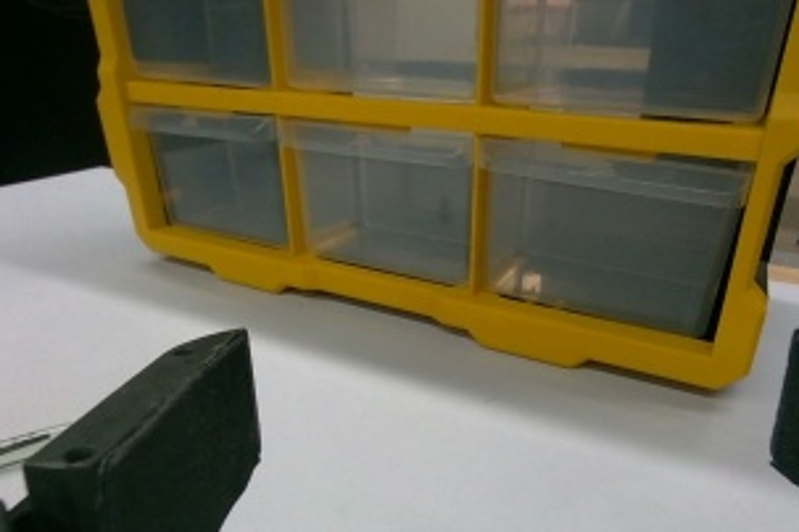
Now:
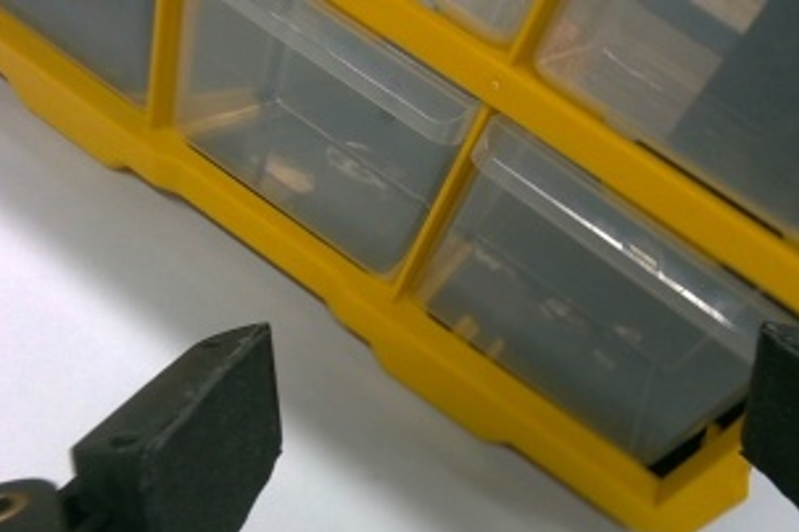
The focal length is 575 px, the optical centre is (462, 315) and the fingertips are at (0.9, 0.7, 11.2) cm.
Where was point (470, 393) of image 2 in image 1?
[550, 333]
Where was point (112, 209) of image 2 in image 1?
[284, 311]
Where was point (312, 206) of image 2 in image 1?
[402, 261]
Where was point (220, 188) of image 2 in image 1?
[344, 274]
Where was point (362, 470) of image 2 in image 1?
[493, 403]
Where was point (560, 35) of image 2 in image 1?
[504, 82]
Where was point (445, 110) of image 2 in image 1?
[454, 148]
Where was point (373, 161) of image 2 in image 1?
[435, 232]
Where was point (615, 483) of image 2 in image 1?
[675, 350]
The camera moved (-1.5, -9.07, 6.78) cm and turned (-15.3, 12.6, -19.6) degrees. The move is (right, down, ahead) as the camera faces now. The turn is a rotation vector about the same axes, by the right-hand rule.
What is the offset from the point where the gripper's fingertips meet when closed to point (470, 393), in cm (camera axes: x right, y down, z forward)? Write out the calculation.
Match in image 1: (550, 333)
Lens distortion: small
Without the rotation = (550, 333) rotated by (15.3, -12.6, 19.6) degrees = (440, 187)
Parallax in y = 187 − 393 = -206 px
Pixels from centre = 187 − 315 = -128 px
Depth = (focal length × move down − pixels from centre × move ahead) ÷ parallax = (575 × (-9.07) − (-128) × 6.78) ÷ (-206) = (-5215.25 − (-867.84)) ÷ (-206) = -4347.41 ÷ (-206) = 21.1 cm
Right of the camera = (x − centre x) × depth ÷ focal length = (470 − 462) × 21.1 ÷ 575 = 0.3 cm
Down from the camera = (y − centre y) × depth ÷ focal length = (393 − 315) × 21.1 ÷ 575 = 2.9 cm
From the fingertips = (right, down, depth) − fingertips = (0.3, 2.9, 21.1) − (0.9, 0.7, 11.2) = (-0.6, 2.2, 9.9) cm
Between the fingers? no
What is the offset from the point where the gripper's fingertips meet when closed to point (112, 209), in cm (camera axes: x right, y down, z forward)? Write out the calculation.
Match in image 1: (284, 311)
Lens distortion: small
Without the rotation = (284, 311) rotated by (15.3, -12.6, 19.6) degrees = (162, 53)
Parallax in y = 53 − 209 = -156 px
Pixels from centre = 53 − 315 = -262 px
Depth = (focal length × move down − pixels from centre × move ahead) ÷ parallax = (575 × (-9.07) − (-262) × 6.78) ÷ (-156) = (-5215.25 − (-1776.36)) ÷ (-156) = -3438.89 ÷ (-156) = 22.0 cm
Right of the camera = (x − centre x) × depth ÷ focal length = (112 − 462) × 22.0 ÷ 575 = -13.4 cm
Down from the camera = (y − centre y) × depth ÷ focal length = (209 − 315) × 22.0 ÷ 575 = -4.1 cm
From the fingertips = (right, down, depth) − fingertips = (-13.4, -4.1, 22.0) − (0.9, 0.7, 11.2) = (-14.3, -4.8, 10.8) cm
Between the fingers? no
